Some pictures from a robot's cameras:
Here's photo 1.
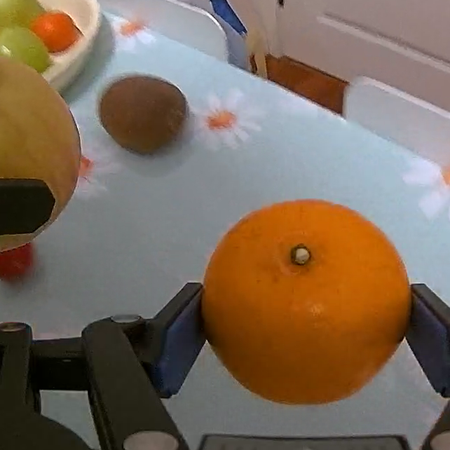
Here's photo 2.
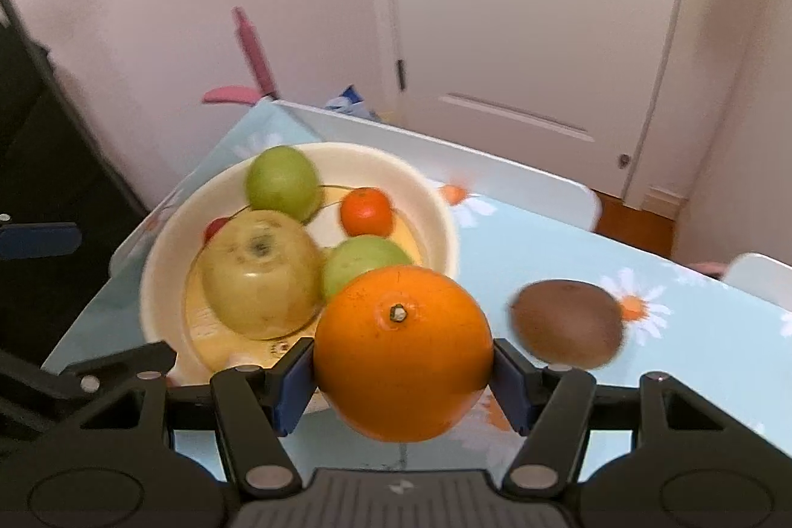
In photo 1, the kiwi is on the left.
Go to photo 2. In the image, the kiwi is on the right.
